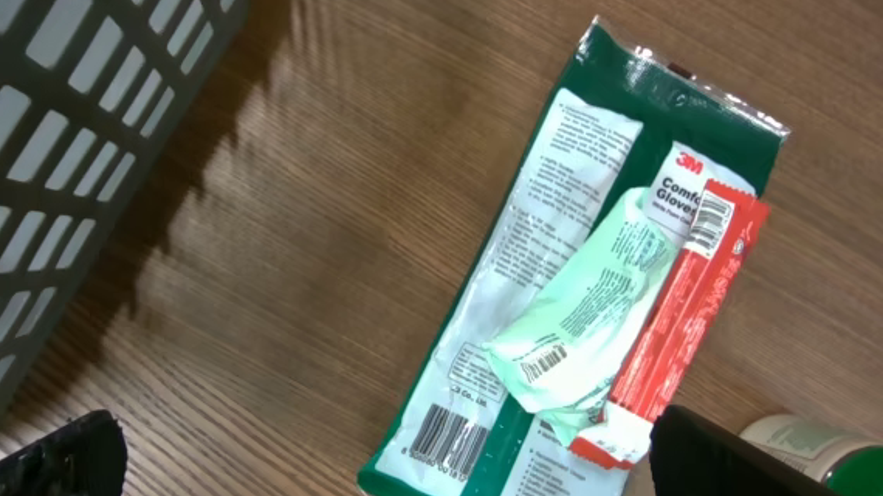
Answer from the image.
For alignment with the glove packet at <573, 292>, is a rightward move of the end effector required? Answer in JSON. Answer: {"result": true}
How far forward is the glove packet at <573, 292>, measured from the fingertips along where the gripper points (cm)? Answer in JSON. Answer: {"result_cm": 15.3}
